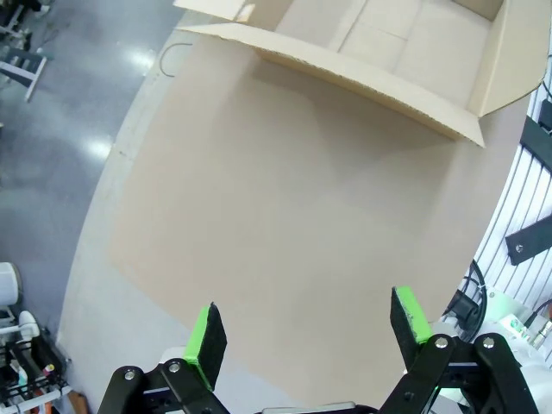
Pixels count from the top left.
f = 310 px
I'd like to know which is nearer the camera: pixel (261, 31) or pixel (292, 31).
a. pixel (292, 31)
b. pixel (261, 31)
b.
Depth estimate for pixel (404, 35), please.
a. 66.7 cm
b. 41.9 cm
b.
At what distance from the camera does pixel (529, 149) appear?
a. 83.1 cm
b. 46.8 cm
b.
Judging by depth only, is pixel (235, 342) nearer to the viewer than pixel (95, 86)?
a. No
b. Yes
b.
